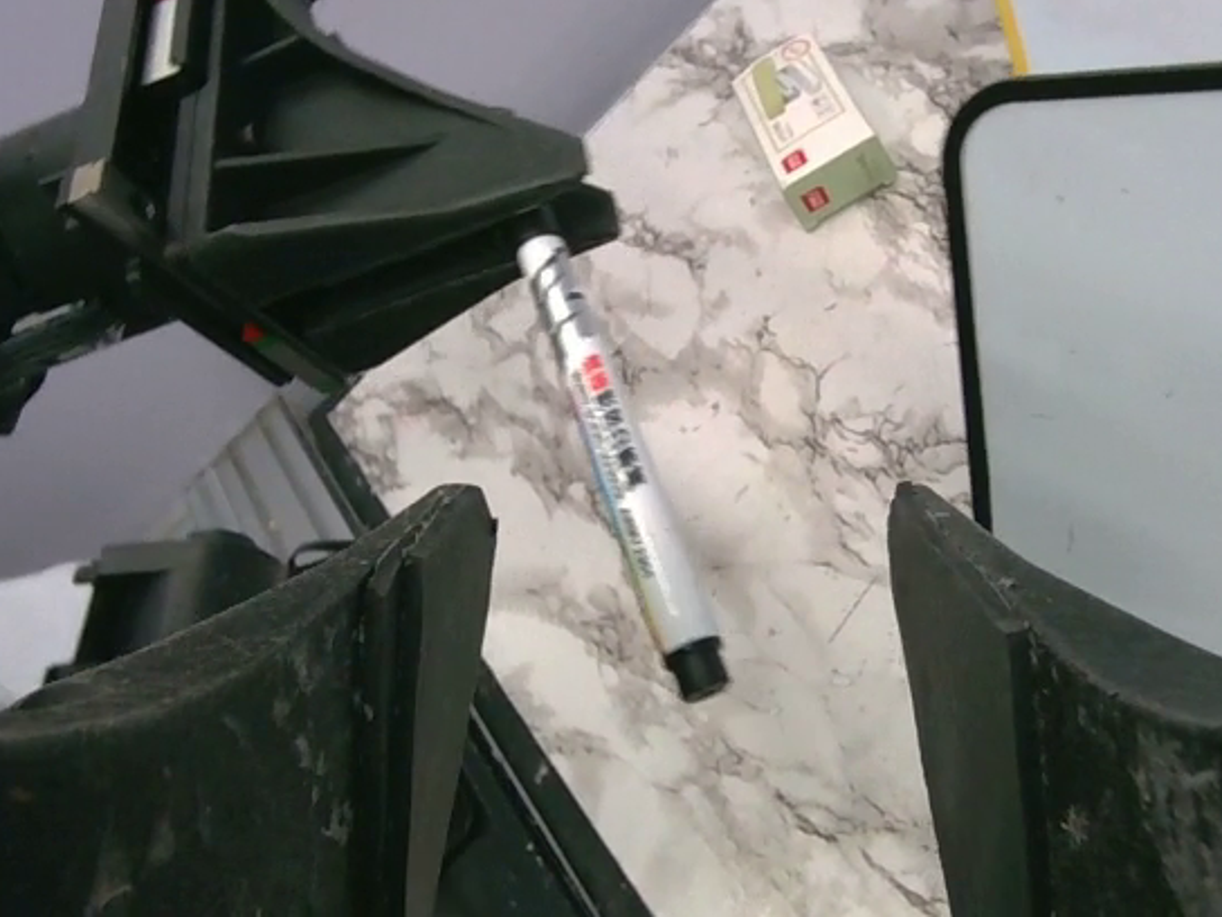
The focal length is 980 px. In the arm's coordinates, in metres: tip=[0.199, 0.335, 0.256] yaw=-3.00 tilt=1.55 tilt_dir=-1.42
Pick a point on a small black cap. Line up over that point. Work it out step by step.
Small black cap: pixel (692, 664)
Going straight down, the gripper lands at: (1056, 849)
Offset right in the picture ≈ -0.009 m
Offset up in the picture ≈ -0.017 m (measured in the arm's xy plane; from this camera angle, the point appears above the landing spot)
Picture right, in the arm's axes = (cos(yaw), sin(yaw)) = (cos(-3.00), sin(-3.00)) = (-0.990, -0.141)
Picture up, in the arm's axes = (-sin(yaw), cos(yaw)) = (0.141, -0.990)
Move = offset right × picture right + offset up × picture up = -0.009 × (-0.990, -0.141) + (-0.017) × (0.141, -0.990) = (0.007, 0.018) m
New position = tip + move = (0.199, 0.335) + (0.007, 0.018) = (0.206, 0.353) m
Distance to move = √(0.007² + 0.018²) = 0.019 m
Lined up before moving (within 0.02 m)? 0.019 < 0.02, so yes
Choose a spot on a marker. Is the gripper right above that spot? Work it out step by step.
Marker: pixel (672, 603)
Going straight down, the gripper lands at: (1056, 849)
Offset right in the picture ≈ -0.011 m
Offset up in the picture ≈ -0.007 m (measured in the arm's xy plane; from this camera angle, the point appears above the landing spot)
Picture right, in the arm's axes = (cos(yaw), sin(yaw)) = (cos(-3.00), sin(-3.00)) = (-0.990, -0.141)
Picture up, in the arm's axes = (-sin(yaw), cos(yaw)) = (0.141, -0.990)
Move = offset right × picture right + offset up × picture up = -0.011 × (-0.990, -0.141) + (-0.007) × (0.141, -0.990) = (0.010, 0.008) m
New position = tip + move = (0.199, 0.335) + (0.010, 0.008) = (0.209, 0.343) m
Distance to move = √(0.010² + 0.008²) = 0.013 m
Lined up (within 0.02 m)? 0.013 < 0.02, so yes
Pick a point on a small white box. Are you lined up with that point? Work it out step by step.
Small white box: pixel (832, 165)
Going straight down, the gripper lands at: (1056, 849)
Offset right in the picture ≈ -0.033 m
Offset up in the picture ≈ 0.313 m
Picture right, in the arm's axes = (cos(yaw), sin(yaw)) = (cos(-3.00), sin(-3.00)) = (-0.990, -0.141)
Picture up, in the arm's axes = (-sin(yaw), cos(yaw)) = (0.141, -0.990)
Move = offset right × picture right + offset up × picture up = -0.033 × (-0.990, -0.141) + 0.313 × (0.141, -0.990) = (0.077, -0.305) m
New position = tip + move = (0.199, 0.335) + (0.077, -0.305) = (0.276, 0.030) m
Distance to move = √(0.077² + (-0.305)²) = 0.315 m
Lined up (within 0.02 m)? 0.315 ≥ 0.02, so no
